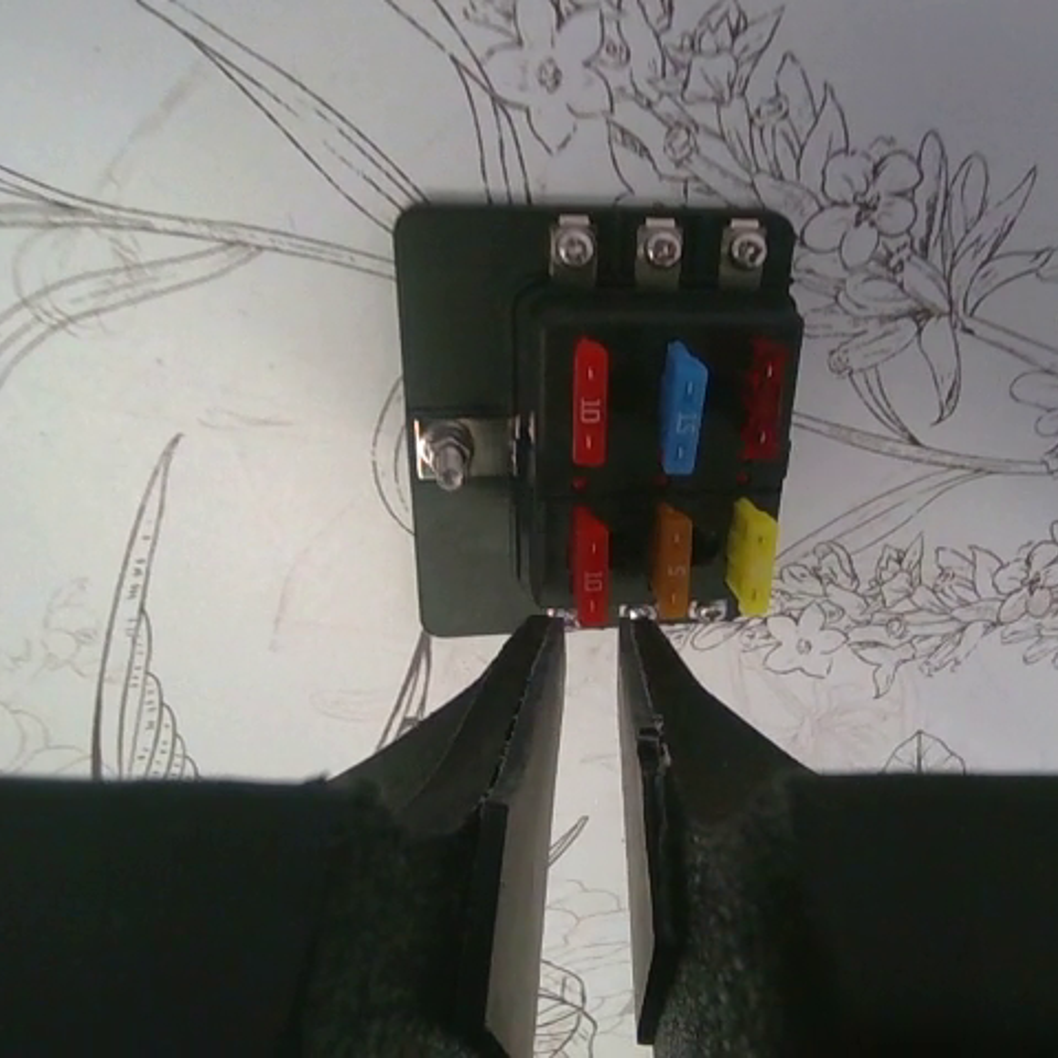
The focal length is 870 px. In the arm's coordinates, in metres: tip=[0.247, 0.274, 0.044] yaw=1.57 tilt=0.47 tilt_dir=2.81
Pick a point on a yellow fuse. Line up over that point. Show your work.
Yellow fuse: pixel (754, 527)
Where the gripper would land: (566, 626)
Error right in the picture ≈ 0.034 m
Error up in the picture ≈ 0.016 m
Picture right, in the arm's axes = (cos(yaw), sin(yaw)) = (cos(1.57), sin(1.57)) = (0.001, 1.000)
Picture up, in the arm's axes = (-sin(yaw), cos(yaw)) = (-1.000, 0.001)
Move = error right * picture right + error up * picture up = 0.034 * (0.001, 1.000) + 0.016 * (-1.000, 0.001) = (-0.016, 0.034) m
Target = tip + move = (0.247, 0.274) + (-0.016, 0.034) = (0.231, 0.308) m
Length of the move = sqrt((-0.016)^2 + 0.034^2) = 0.038 m
Lined up before moving (within 0.02 m)? 0.038 >= 0.02, so no
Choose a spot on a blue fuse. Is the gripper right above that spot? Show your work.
Blue fuse: pixel (686, 375)
Where the gripper would land: (566, 626)
Error right in the picture ≈ 0.020 m
Error up in the picture ≈ 0.044 m
Picture right, in the arm's axes = (cos(yaw), sin(yaw)) = (cos(1.57), sin(1.57)) = (0.001, 1.000)
Picture up, in the arm's axes = (-sin(yaw), cos(yaw)) = (-1.000, 0.001)
Move = error right * picture right + error up * picture up = 0.020 * (0.001, 1.000) + 0.044 * (-1.000, 0.001) = (-0.044, 0.020) m
Target = tip + move = (0.247, 0.274) + (-0.044, 0.020) = (0.203, 0.294) m
Length of the move = sqrt((-0.044)^2 + 0.020^2) = 0.048 m
Lined up (within 0.02 m)? 0.048 >= 0.02, so no
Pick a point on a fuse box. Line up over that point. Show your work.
Fuse box: pixel (602, 358)
Where the gripper would land: (566, 626)
Error right in the picture ≈ 0.007 m
Error up in the picture ≈ 0.046 m
Picture right, in the arm's axes = (cos(yaw), sin(yaw)) = (cos(1.57), sin(1.57)) = (0.001, 1.000)
Picture up, in the arm's axes = (-sin(yaw), cos(yaw)) = (-1.000, 0.001)
Move = error right * picture right + error up * picture up = 0.007 * (0.001, 1.000) + 0.046 * (-1.000, 0.001) = (-0.046, 0.007) m
Target = tip + move = (0.247, 0.274) + (-0.046, 0.007) = (0.201, 0.281) m
Length of the move = sqrt((-0.046)^2 + 0.007^2) = 0.047 m
Lined up before moving (within 0.02 m)? 0.047 >= 0.02, so no
